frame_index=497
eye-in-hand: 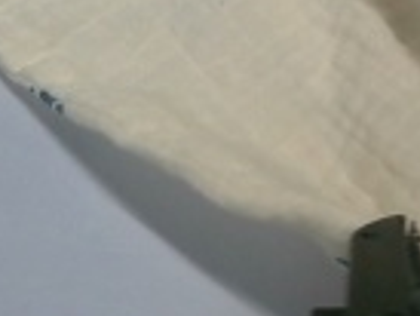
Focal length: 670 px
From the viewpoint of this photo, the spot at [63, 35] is 20.0 cm away.
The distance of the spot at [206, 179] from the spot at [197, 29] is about 5.1 cm.
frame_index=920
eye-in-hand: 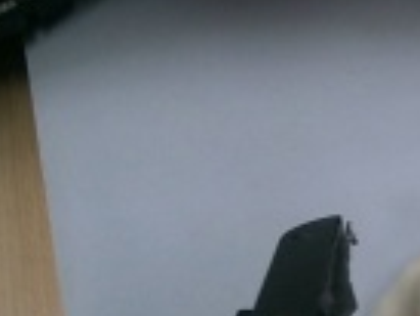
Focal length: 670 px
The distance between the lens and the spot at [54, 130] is 17.8 cm.
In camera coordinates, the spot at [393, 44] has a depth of 15.6 cm.
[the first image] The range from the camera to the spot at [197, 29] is 19.0 cm.
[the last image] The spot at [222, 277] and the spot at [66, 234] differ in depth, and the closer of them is the spot at [222, 277].
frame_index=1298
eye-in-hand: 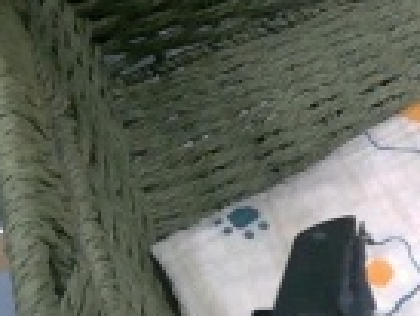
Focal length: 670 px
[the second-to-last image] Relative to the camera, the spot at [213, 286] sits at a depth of 13.7 cm.
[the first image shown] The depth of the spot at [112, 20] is 19.9 cm.
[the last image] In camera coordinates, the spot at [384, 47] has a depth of 29.9 cm.
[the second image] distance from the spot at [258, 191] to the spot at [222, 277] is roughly 2.2 cm
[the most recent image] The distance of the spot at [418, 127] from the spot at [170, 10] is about 12.6 cm.
